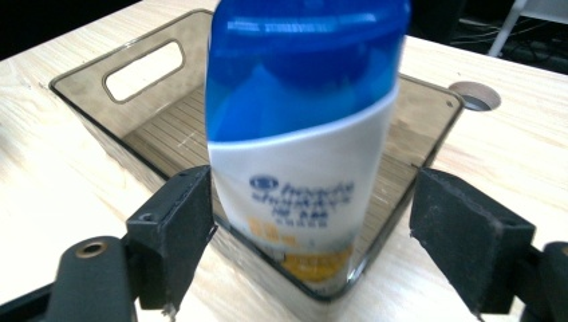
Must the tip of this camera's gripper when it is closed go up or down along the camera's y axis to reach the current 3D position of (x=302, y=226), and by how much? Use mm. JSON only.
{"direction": "down", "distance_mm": 18}

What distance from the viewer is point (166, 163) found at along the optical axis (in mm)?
264

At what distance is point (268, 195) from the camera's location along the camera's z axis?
107 mm

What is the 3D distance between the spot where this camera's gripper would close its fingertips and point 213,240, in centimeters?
11.4

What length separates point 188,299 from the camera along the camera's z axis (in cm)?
18.8

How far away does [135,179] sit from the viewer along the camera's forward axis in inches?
10.05

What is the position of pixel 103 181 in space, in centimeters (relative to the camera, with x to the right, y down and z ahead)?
(-15.9, 1.9, 25.6)

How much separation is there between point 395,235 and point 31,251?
27.0 cm

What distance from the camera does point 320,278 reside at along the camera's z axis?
0.131m

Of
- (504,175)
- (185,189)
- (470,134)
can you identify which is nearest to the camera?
(185,189)

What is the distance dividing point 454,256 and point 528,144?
243mm

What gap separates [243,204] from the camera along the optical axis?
11.1 centimetres

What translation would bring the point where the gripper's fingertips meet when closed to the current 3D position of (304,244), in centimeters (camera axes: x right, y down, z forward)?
(0.0, 2.7, 0.6)

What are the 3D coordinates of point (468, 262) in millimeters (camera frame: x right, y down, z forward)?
(46, 25, 73)

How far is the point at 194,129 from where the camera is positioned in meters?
0.288

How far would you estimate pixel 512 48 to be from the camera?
4.809 feet

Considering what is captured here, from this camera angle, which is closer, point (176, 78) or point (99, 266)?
point (99, 266)

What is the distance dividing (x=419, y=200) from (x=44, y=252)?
0.853ft

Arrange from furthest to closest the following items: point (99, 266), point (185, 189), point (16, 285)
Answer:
point (16, 285), point (185, 189), point (99, 266)

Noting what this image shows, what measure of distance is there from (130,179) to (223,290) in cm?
13.4

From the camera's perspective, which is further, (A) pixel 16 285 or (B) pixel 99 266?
(A) pixel 16 285

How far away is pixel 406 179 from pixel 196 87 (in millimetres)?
241

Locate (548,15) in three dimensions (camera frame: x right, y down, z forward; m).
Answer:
(1.063, -0.583, 1.166)

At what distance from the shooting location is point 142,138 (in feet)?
0.933

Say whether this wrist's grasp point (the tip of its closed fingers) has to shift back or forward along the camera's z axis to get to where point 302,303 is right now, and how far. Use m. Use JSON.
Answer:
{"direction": "forward", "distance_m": 0.020}

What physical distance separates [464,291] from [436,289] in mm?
127
